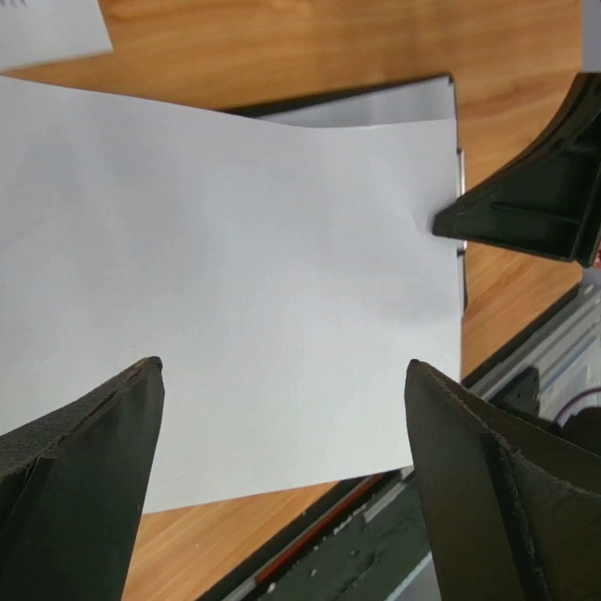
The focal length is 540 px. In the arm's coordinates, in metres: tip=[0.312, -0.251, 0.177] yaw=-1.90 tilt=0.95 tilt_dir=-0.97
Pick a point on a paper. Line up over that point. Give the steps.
Paper: at (123, 228)
Going straight down, the gripper lands at: (72, 299)
Gap right in the image ≈ 0.029 m
Gap up in the image ≈ 0.036 m
Image right, in the arm's axes = (cos(yaw), sin(yaw)) = (cos(-1.90), sin(-1.90)) = (-0.323, -0.946)
Image up, in the arm's axes = (-sin(yaw), cos(yaw)) = (0.946, -0.323)
Move = gap right × image right + gap up × image up = 0.029 × (-0.323, -0.946) + 0.036 × (0.946, -0.323) = (0.025, -0.039) m
Target = tip + move = (0.312, -0.251) + (0.025, -0.039) = (0.337, -0.290) m
Length of the move = √(0.025² + (-0.039)²) = 0.046 m
Lined up to begin with (within 0.02 m)? 0.046 ≥ 0.02, so no
